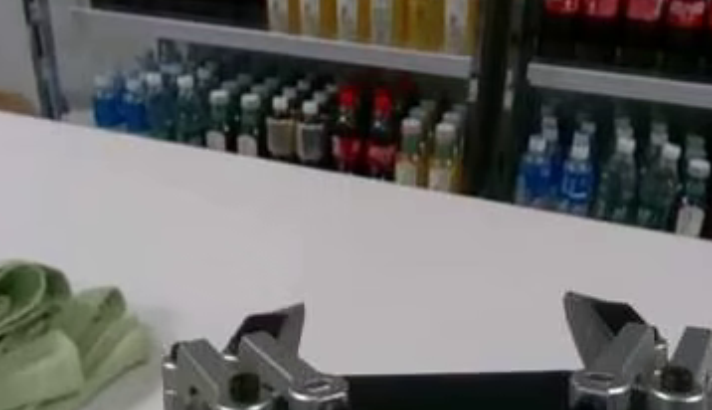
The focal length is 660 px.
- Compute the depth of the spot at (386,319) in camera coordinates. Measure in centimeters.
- ~40.7 centimeters.
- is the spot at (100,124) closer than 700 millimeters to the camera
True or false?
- False.
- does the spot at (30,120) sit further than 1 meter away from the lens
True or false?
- False.
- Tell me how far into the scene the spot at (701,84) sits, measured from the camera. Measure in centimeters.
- ~106.1 centimeters.
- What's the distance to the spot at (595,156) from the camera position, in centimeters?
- ~125.7 centimeters.
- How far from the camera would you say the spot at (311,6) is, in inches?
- ~50.9 inches.
